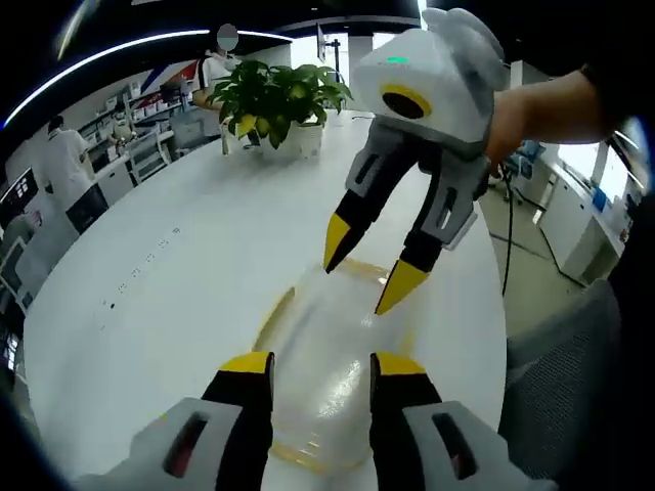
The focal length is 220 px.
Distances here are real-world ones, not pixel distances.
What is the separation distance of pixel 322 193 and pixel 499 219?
2.433 meters

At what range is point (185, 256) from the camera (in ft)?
1.052

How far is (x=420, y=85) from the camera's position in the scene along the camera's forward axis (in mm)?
66

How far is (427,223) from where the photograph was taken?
12.2 cm

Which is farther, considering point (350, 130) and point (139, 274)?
point (350, 130)

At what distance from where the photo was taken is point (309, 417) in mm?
162

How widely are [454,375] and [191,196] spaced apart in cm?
64.0

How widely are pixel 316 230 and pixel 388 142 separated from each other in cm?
23.2

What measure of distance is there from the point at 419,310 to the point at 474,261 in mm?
156

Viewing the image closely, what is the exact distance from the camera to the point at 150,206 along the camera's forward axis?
472 millimetres

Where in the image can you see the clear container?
[322,378]

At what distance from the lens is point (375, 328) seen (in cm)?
23.2

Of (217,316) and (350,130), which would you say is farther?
(350,130)

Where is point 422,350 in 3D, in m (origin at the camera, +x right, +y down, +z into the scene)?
(0.109, 0.108, 0.208)

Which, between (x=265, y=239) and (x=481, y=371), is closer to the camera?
(x=481, y=371)

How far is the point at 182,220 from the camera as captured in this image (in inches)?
15.77

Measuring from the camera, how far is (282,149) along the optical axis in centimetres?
53.9

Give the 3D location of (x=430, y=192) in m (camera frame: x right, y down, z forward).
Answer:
(0.068, -0.039, 0.123)
